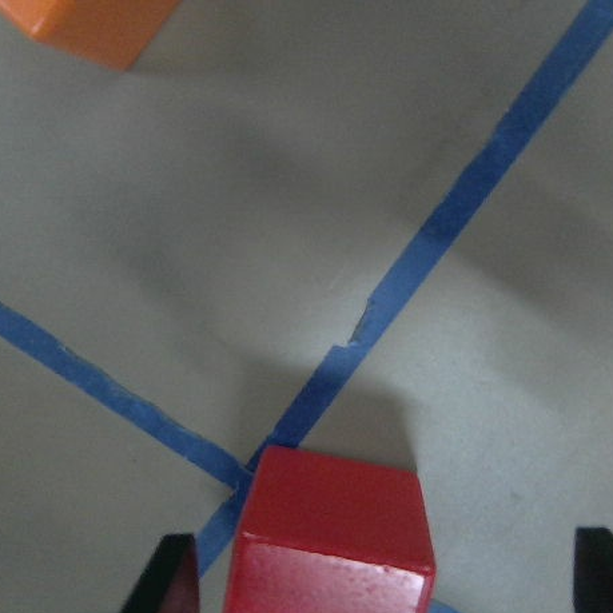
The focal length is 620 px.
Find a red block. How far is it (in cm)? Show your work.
Pixel: (334, 564)
Endpoints: (236, 541), (435, 572)
Span in pixels = √((435 - 236)² + (572 - 541)²) = 201 px
True span ≈ 4.8 cm
Depth = focal length × true span / span in pixels = 620 × 4.8 / 201 = 14.8 cm
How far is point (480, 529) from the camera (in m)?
0.198
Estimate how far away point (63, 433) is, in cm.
19.8
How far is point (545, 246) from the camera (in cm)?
17.6
